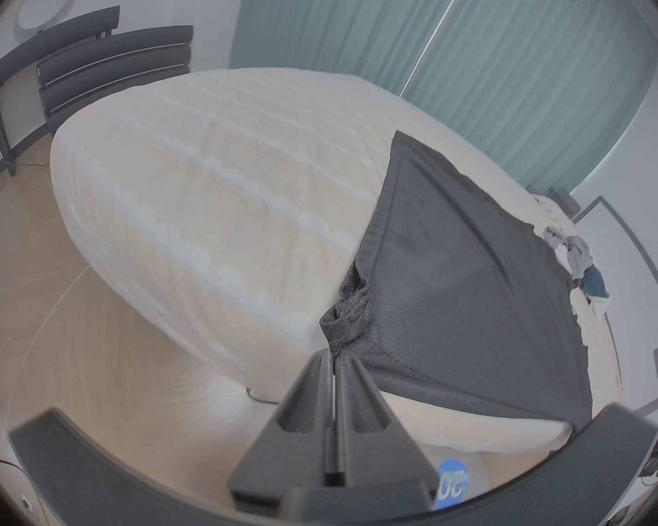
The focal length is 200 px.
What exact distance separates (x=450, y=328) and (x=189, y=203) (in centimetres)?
23.1

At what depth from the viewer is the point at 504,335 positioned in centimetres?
16.6

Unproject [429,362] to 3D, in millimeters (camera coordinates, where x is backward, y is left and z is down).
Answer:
(-131, -73, 74)

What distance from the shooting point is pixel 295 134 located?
9.31 inches

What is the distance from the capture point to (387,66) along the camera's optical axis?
102.5cm

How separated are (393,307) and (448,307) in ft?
0.193

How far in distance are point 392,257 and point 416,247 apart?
36 mm

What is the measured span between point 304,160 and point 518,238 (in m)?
0.401

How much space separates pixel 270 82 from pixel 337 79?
0.499m

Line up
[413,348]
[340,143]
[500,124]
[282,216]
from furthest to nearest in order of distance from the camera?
[500,124] > [340,143] > [282,216] > [413,348]

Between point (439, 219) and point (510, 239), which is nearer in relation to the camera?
point (439, 219)

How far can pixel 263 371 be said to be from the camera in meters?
0.140

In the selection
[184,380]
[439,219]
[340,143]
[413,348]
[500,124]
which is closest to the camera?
[413,348]

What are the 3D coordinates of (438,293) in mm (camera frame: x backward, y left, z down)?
(-164, -95, 28)

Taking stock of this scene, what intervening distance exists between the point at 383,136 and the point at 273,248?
35.4cm

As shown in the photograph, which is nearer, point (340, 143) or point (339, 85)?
point (340, 143)

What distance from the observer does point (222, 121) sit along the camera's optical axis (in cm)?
20.1

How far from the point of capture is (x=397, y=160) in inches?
11.18

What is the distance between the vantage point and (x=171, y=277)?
120mm

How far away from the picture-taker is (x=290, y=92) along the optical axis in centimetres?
34.6

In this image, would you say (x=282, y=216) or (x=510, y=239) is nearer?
(x=282, y=216)

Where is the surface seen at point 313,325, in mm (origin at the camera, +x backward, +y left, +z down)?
(-126, 10, 40)

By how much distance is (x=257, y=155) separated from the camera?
0.608 ft
